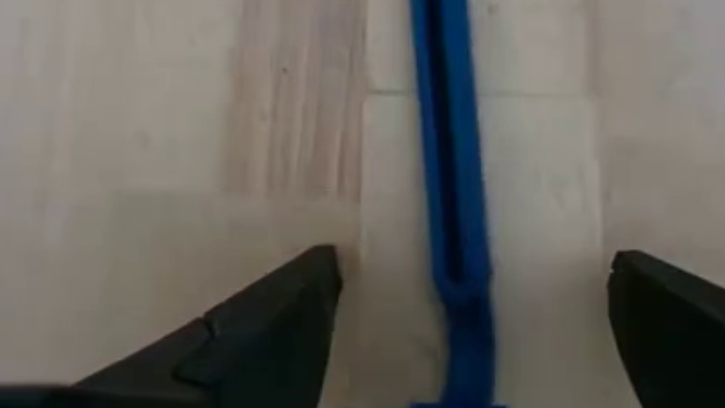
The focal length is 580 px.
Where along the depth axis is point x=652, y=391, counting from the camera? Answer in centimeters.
8.7
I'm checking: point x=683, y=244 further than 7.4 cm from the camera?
Yep
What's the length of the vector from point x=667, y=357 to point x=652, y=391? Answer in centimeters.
0.8
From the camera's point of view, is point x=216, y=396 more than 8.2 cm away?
Nope
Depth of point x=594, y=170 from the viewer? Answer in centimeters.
11.2
